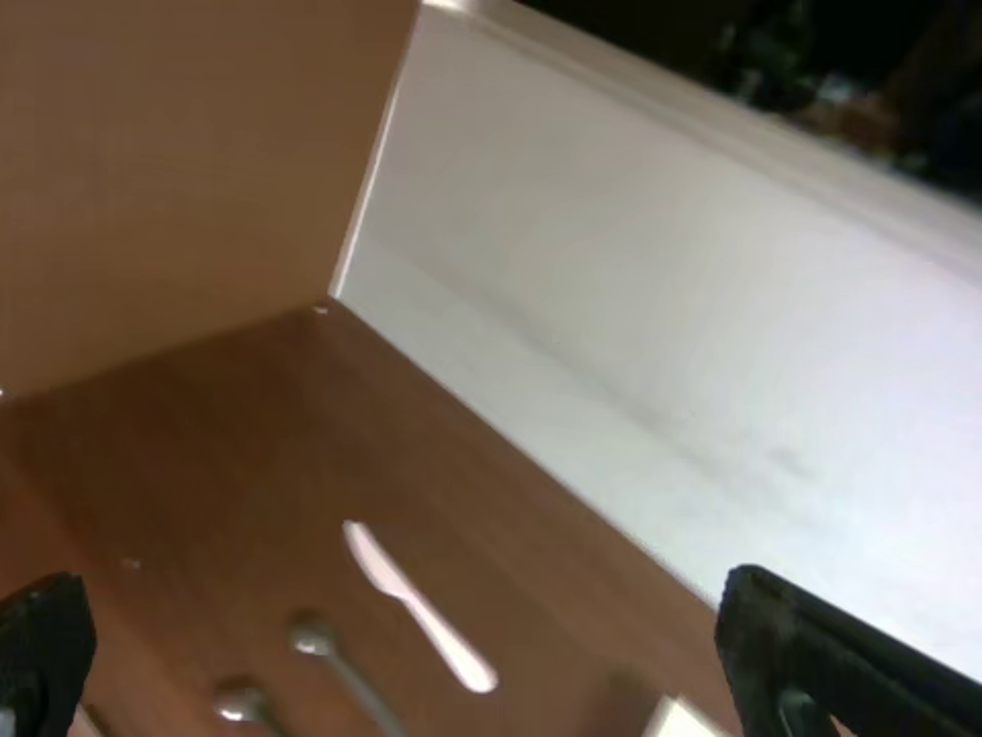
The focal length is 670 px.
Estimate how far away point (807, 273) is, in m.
0.501
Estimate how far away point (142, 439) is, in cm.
58.7
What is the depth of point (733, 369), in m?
0.556
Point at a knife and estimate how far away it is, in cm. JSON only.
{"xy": [471, 666], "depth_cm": 50.8}
